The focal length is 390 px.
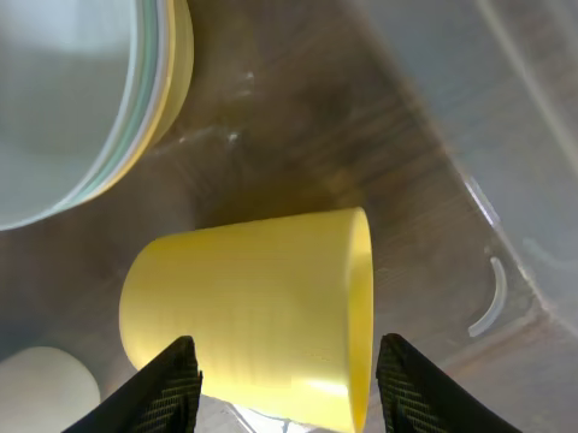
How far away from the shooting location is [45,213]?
0.111 metres

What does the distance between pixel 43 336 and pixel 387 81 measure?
22.3 cm

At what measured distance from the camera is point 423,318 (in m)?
0.180

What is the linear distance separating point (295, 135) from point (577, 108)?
10.9 centimetres

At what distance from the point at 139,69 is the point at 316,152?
8.2cm

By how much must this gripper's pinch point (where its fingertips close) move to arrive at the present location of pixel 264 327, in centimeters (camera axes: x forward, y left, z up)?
(1.7, 0.7, 0.2)

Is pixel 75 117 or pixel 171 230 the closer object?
pixel 75 117

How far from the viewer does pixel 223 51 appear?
0.527ft

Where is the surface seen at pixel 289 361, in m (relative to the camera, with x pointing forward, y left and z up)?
(0.109, 0.000, -0.040)

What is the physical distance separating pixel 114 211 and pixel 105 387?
0.354 ft

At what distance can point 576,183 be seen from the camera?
0.154 metres

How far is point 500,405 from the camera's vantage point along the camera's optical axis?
0.186 meters

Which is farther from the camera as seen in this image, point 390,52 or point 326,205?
point 326,205

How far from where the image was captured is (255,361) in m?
0.114

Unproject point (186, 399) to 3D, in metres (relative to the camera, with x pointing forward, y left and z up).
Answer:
(0.084, 0.022, -0.039)

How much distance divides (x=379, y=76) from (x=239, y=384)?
0.123 m

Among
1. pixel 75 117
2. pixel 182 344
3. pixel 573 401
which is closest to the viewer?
pixel 182 344

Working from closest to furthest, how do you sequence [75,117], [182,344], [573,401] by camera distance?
1. [182,344]
2. [75,117]
3. [573,401]

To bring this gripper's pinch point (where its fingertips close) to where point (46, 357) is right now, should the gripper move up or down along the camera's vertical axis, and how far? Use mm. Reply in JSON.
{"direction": "down", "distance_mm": 42}

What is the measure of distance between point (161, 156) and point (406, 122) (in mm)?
108

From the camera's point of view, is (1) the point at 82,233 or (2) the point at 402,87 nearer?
(2) the point at 402,87

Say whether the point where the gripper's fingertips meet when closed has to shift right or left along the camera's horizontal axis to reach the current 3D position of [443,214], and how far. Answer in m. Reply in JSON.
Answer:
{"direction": "right", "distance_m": 0.066}

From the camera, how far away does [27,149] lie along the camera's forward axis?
0.146 metres

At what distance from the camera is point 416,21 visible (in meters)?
0.147

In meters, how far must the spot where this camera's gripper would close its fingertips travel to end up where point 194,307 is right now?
0.044

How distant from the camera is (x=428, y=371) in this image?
72mm

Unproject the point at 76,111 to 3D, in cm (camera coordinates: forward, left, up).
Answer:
(14.9, 8.1, 4.0)
